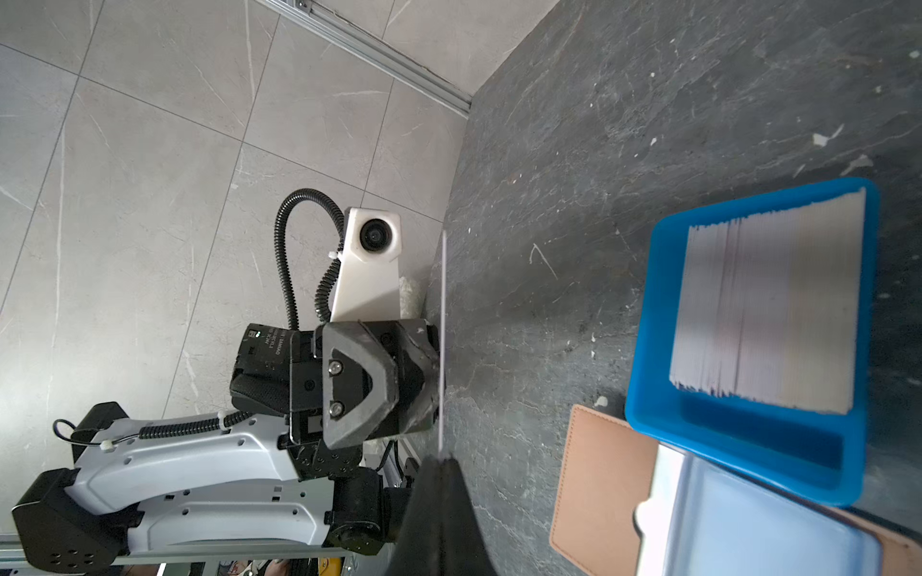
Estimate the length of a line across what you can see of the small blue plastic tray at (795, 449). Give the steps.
Actual size: about 13.3 cm
Edges: (742, 472), (758, 195)
Size in pixels = sqrt((758 - 742)^2 + (472 - 195)^2) = 277 px
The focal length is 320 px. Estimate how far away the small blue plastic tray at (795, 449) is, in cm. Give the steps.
Depth = focal length * actual size / size in pixels = 320 * 13.3 / 277 = 15.4 cm
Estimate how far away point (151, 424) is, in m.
0.298
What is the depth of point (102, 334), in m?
0.555
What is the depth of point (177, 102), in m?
0.594
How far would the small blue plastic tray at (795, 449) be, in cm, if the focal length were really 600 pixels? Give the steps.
Depth = focal length * actual size / size in pixels = 600 * 13.3 / 277 = 28.8 cm
